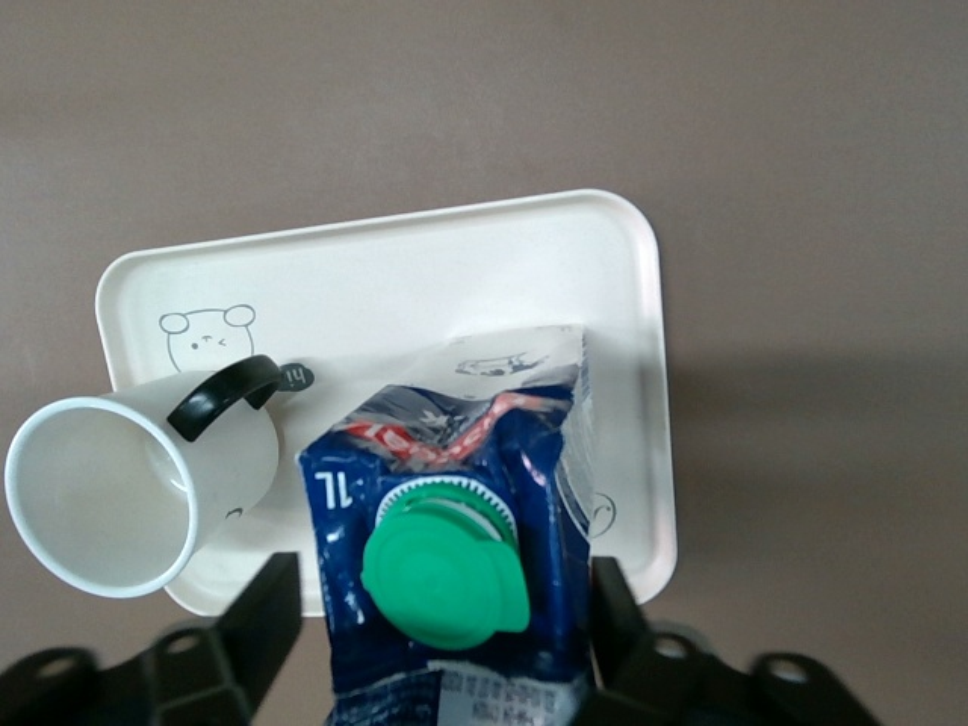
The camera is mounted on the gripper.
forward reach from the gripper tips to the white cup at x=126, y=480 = 14.6 centimeters
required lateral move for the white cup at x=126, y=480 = left
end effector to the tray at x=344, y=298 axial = 16.3 centimeters
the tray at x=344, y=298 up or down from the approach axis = up
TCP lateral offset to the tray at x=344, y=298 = left: 6.5 centimeters
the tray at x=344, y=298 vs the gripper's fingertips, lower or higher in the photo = higher
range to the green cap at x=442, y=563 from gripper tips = 5.5 centimeters
